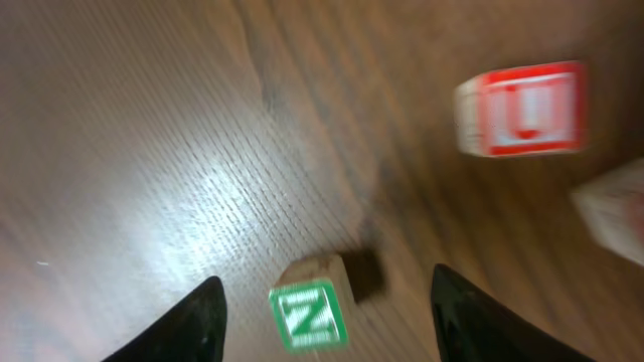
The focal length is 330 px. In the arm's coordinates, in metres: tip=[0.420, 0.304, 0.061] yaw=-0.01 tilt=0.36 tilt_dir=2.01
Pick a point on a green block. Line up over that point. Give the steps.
Green block: pixel (305, 306)
Going straight down, the gripper lands at: (341, 236)
Error right in the image ≈ -0.013 m
Error up in the image ≈ -0.023 m
Image right, in the arm's axes = (cos(yaw), sin(yaw)) = (cos(-0.01), sin(-0.01)) = (1.000, -0.010)
Image up, in the arm's axes = (-sin(yaw), cos(yaw)) = (0.010, 1.000)
Move = error right * image right + error up * image up = -0.013 * (1.000, -0.010) + (-0.023) * (0.010, 1.000) = (-0.013, -0.023) m
Target = tip + move = (0.420, 0.304) + (-0.013, -0.023) = (0.407, 0.281) m
Length of the move = sqrt((-0.013)^2 + (-0.023)^2) = 0.026 m
Lined up before the move (within 0.02 m)? 0.026 >= 0.02, so no
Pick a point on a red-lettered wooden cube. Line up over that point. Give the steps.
Red-lettered wooden cube: pixel (519, 104)
Going straight down, the gripper lands at: (341, 236)
Error right in the image ≈ 0.064 m
Error up in the image ≈ 0.060 m
Image right, in the arm's axes = (cos(yaw), sin(yaw)) = (cos(-0.01), sin(-0.01)) = (1.000, -0.010)
Image up, in the arm's axes = (-sin(yaw), cos(yaw)) = (0.010, 1.000)
Move = error right * image right + error up * image up = 0.064 * (1.000, -0.010) + 0.060 * (0.010, 1.000) = (0.065, 0.059) m
Target = tip + move = (0.420, 0.304) + (0.065, 0.059) = (0.485, 0.363) m
Length of the move = sqrt(0.065^2 + 0.059^2) = 0.088 m
Lined up before the move (within 0.02 m)? 0.088 >= 0.02, so no
